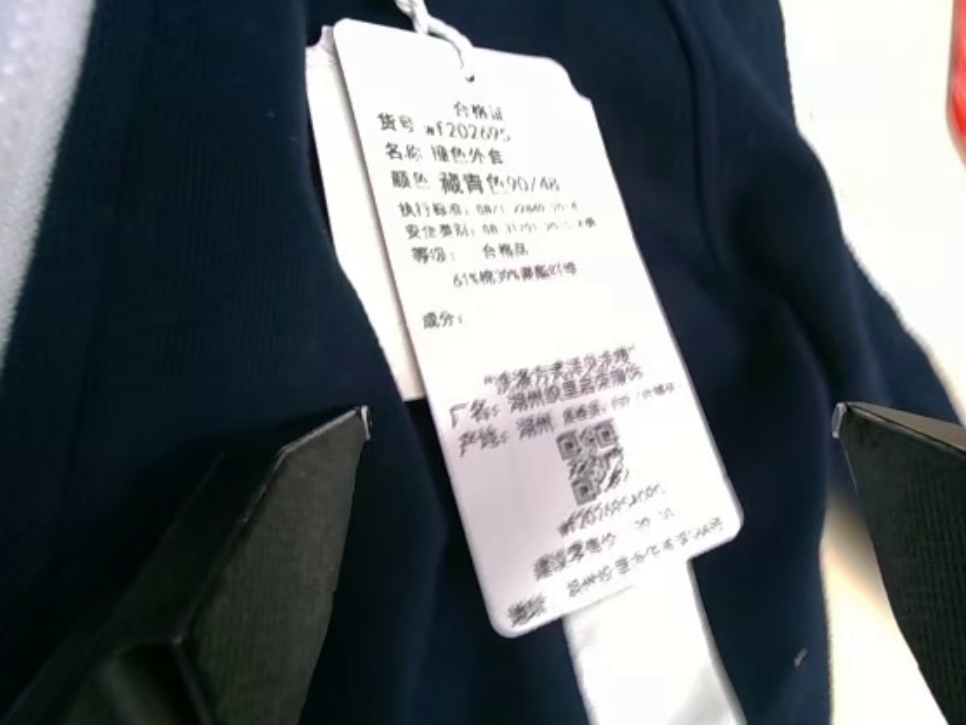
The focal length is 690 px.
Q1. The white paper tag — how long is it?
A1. 102mm.

